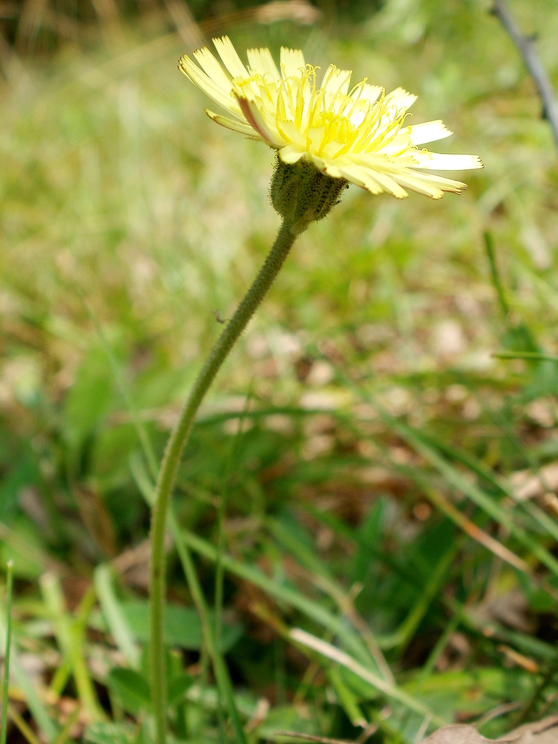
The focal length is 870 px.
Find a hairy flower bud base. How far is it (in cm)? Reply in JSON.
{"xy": [303, 193], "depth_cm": 7.1}
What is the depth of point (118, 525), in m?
0.123
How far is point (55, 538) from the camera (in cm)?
12.2
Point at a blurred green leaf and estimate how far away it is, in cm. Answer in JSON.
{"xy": [129, 689], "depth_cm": 9.1}
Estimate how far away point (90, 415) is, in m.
0.127
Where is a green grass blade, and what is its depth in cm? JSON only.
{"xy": [282, 594], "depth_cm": 10.1}
